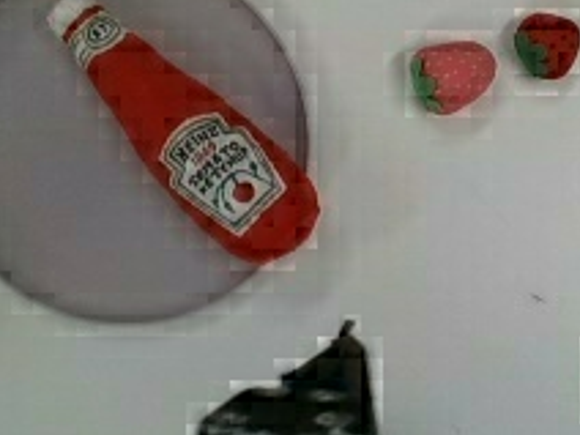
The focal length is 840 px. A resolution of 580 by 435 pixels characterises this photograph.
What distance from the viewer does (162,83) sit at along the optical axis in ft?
1.630

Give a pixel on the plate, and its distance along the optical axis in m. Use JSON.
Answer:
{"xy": [20, 214], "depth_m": 0.533}

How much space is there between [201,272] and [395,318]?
134mm

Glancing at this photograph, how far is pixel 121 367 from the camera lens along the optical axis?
0.561 meters

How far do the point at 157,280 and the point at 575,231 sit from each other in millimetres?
282

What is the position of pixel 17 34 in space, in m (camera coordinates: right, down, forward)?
(-0.169, -0.114, 0.534)

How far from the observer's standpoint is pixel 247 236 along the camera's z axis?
487 millimetres

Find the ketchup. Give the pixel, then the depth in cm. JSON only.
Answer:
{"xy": [192, 132], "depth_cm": 49.0}

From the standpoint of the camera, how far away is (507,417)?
22.23 inches

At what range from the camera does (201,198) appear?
48.9 cm

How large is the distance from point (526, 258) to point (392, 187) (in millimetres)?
105

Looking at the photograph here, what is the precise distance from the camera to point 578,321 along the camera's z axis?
1.862 ft

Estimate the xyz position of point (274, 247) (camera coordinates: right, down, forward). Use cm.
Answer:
(-0.9, 1.7, 48.8)

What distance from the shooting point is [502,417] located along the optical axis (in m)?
0.565

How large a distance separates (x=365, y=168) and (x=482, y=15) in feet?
0.426

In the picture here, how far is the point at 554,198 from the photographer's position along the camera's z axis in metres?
0.568
